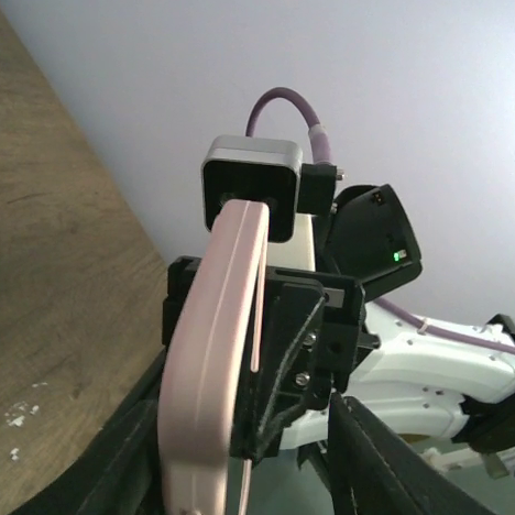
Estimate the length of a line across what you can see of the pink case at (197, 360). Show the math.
Physical size ≈ 1.2 cm
Edges: (168, 354), (239, 369)
Apparent size = √((239 - 168)² + (369 - 354)²) = 73 px
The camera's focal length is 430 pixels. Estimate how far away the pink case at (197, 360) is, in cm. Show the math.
Distance = focal length · physical size / apparent size = 430 · 1.2 / 73 = 7.1 cm
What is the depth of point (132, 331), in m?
0.551
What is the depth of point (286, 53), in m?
0.638
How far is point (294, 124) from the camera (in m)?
0.665
